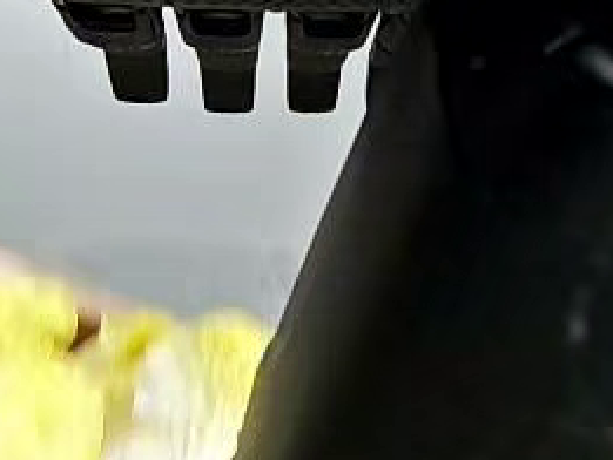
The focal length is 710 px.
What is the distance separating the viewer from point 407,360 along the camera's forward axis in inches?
2.41

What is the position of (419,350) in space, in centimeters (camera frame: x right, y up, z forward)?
(1.0, -1.0, 6.0)

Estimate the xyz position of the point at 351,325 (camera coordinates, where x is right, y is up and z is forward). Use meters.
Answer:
(0.004, -0.009, 0.066)

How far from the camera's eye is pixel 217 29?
13.4 centimetres

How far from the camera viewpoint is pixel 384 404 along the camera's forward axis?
0.210 ft

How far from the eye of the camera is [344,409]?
6.8 cm

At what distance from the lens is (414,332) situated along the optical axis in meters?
0.060

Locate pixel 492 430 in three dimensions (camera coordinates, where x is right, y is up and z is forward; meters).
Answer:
(0.016, -0.017, 0.061)

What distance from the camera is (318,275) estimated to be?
72 millimetres

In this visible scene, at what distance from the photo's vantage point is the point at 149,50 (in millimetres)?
149

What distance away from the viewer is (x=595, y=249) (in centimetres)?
5.2

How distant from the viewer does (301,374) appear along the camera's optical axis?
0.073m
